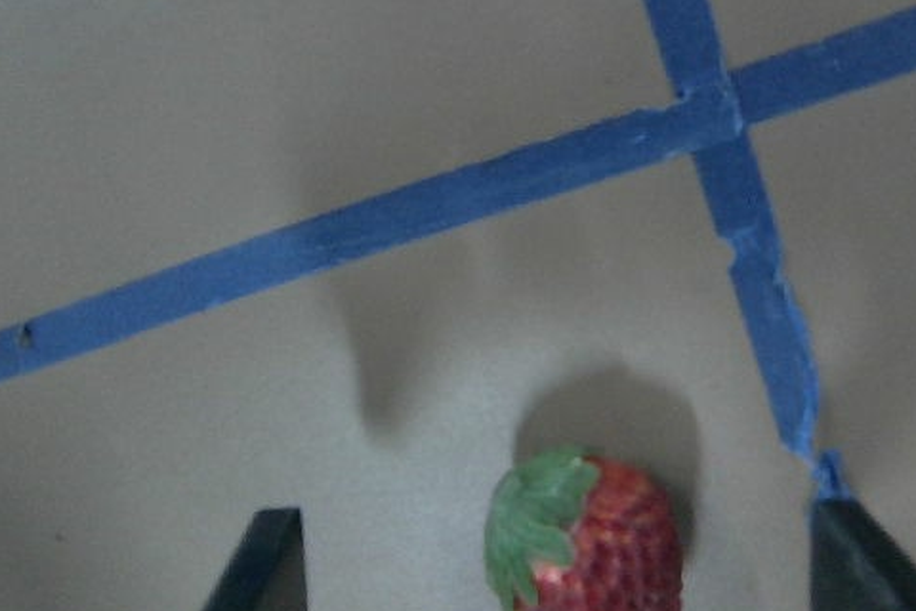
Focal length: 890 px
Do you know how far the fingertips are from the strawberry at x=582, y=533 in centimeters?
2 centimetres.

